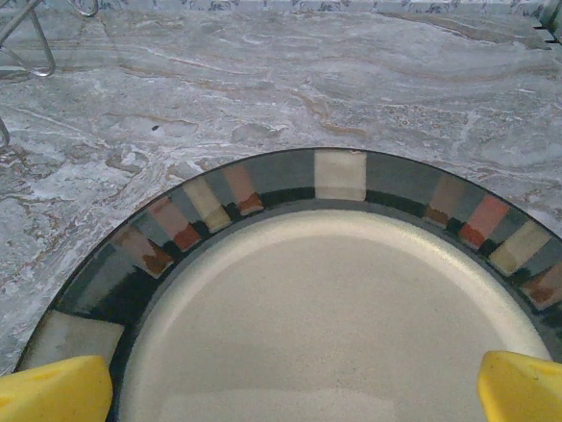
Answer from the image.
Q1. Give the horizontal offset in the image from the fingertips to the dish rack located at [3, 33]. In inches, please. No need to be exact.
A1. 10 in to the left

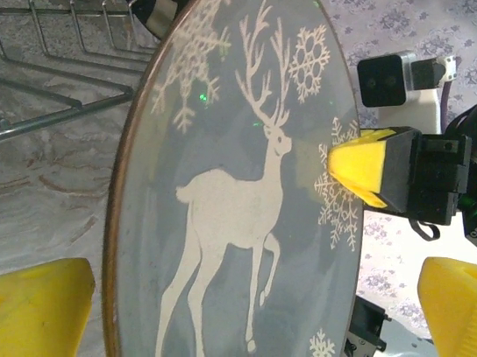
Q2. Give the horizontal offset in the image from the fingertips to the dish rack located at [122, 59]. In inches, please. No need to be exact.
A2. 4 in to the left

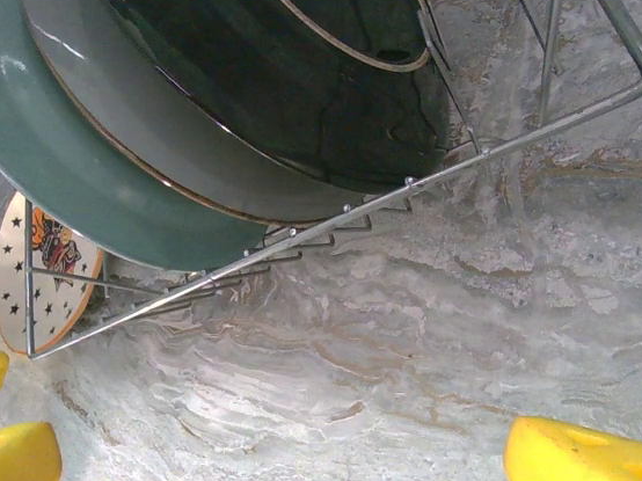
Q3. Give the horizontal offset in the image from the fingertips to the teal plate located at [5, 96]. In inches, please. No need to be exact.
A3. 5 in to the left

